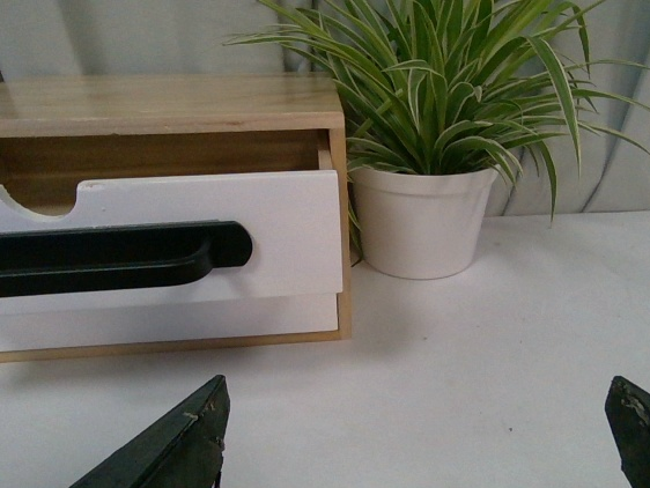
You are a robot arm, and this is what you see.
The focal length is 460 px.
(1) The potted plant: how do the jaws need to move on all three axes to get there, in centimetres?
Solution: Right 6.7 cm, then up 1.4 cm, then forward 38.9 cm.
(2) Robot self-check: advance 30 cm in gripper direction; still short of the handle? Write 1 for yes and 0 for no.
Solution: 0
(3) How much do the fingers need to go left or right to get in line with the handle, in centimetres?
Solution: Left 12.9 cm.
